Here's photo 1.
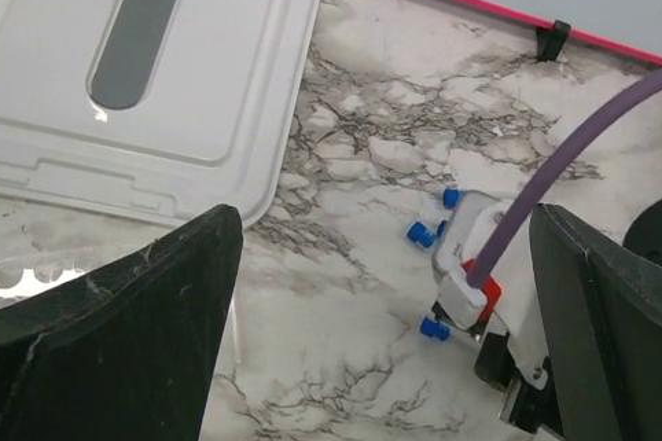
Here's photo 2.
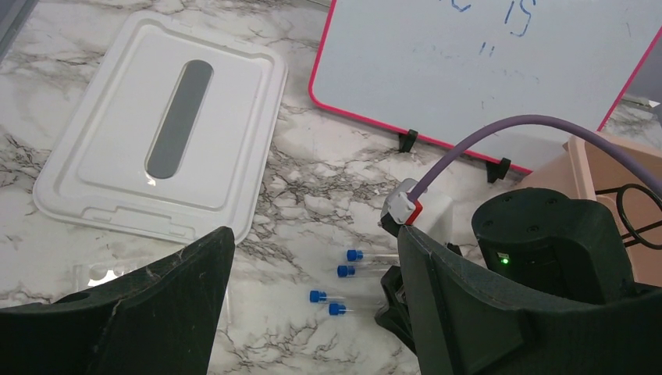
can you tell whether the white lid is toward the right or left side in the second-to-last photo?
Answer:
Left
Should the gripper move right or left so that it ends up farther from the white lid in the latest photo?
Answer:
Right
